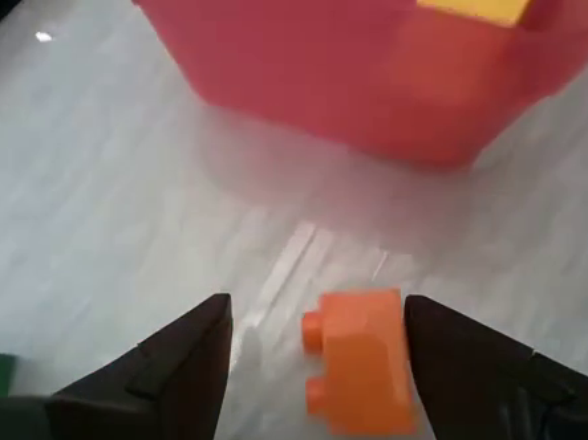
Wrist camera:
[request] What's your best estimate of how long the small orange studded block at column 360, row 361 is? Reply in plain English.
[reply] The actual length of the small orange studded block at column 360, row 361 is close to 3.2 cm.
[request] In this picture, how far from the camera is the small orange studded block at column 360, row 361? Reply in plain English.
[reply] The distance between the lens and the small orange studded block at column 360, row 361 is 9.6 cm.
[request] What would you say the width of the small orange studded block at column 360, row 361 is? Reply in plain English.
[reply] The width of the small orange studded block at column 360, row 361 is 1.9 cm.
